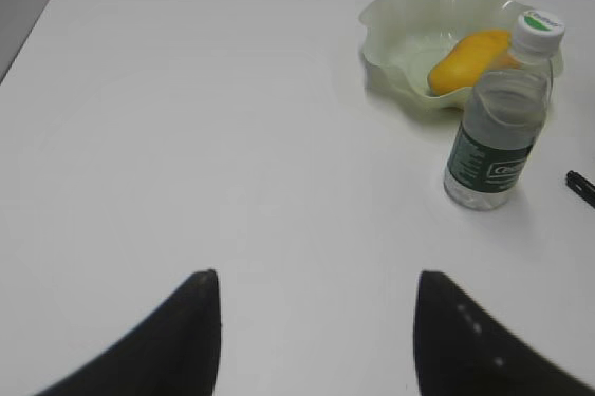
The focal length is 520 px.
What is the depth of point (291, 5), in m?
0.673
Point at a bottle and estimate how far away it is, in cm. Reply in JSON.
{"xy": [505, 111], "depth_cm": 37.5}
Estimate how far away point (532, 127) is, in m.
0.384
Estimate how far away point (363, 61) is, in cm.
59.4
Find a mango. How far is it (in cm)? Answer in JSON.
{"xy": [460, 69], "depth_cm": 51.2}
